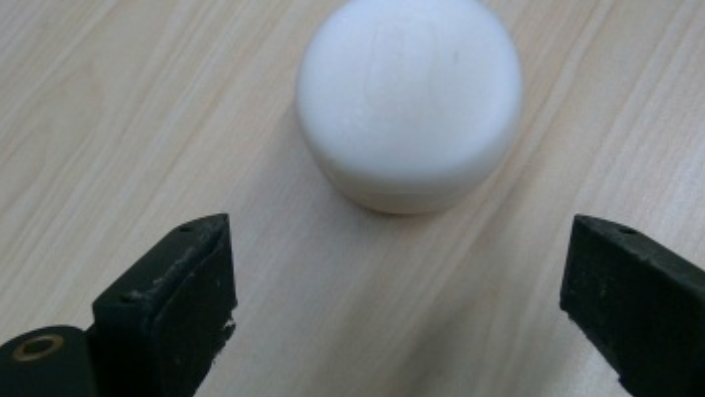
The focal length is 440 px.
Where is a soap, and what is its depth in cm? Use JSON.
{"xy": [409, 93], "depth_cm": 11.6}
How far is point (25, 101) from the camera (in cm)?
18.1
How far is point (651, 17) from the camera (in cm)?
14.7
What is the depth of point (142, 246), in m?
0.157
